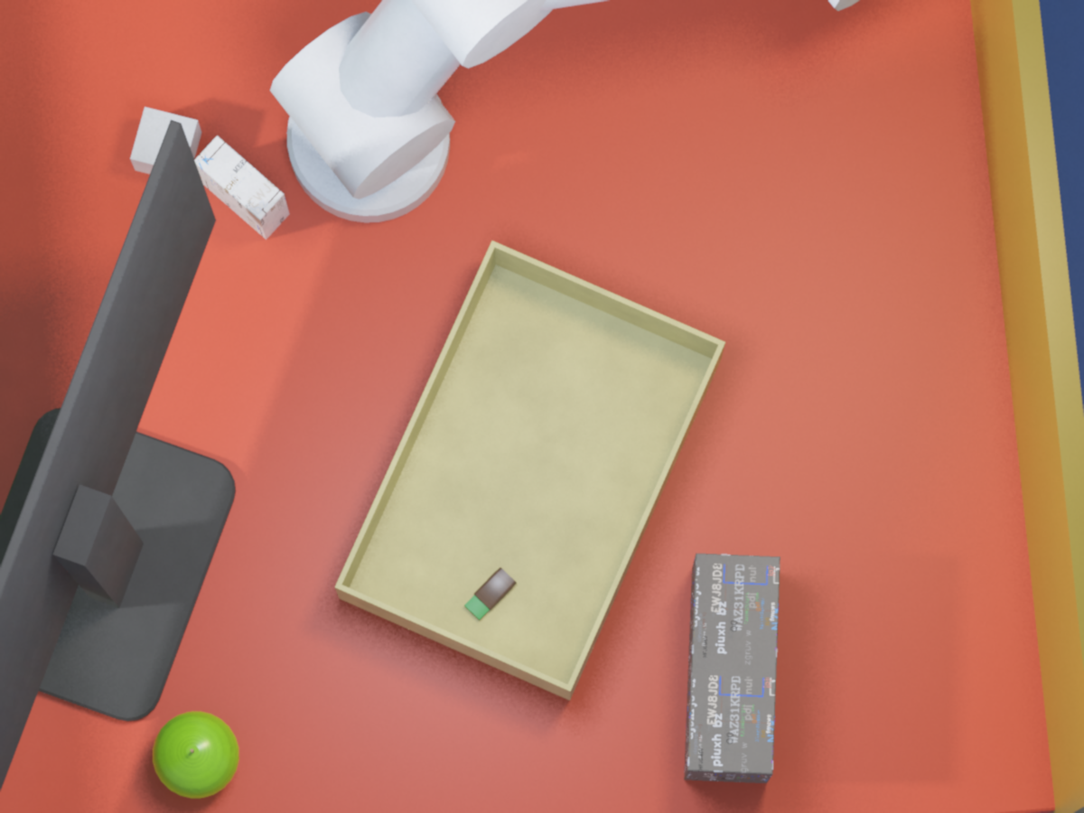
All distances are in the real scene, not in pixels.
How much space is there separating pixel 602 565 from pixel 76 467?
49.7cm

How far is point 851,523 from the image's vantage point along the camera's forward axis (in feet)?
11.710

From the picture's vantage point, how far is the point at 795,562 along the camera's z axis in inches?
140.32

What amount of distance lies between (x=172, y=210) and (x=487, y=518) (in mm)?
430

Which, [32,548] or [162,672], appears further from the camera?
[162,672]

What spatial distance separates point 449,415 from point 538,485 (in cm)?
9.1

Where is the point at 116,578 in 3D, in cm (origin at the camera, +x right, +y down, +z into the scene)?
(-32.9, 13.3, 347.4)

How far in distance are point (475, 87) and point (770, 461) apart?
386 millimetres

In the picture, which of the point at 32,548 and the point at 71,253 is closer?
the point at 32,548

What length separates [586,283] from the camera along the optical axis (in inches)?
138.74

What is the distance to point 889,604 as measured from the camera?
3559 mm

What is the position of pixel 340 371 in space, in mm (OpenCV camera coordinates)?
(-161, -28, 3589)

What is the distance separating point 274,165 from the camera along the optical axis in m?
3.616

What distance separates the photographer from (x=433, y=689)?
3.548 metres

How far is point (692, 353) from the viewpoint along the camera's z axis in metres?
3.588

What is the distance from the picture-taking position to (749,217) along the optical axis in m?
3.609

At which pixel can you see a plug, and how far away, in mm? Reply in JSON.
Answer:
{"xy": [490, 593], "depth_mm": 3550}

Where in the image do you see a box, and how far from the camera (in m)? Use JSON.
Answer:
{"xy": [732, 668], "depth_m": 3.455}
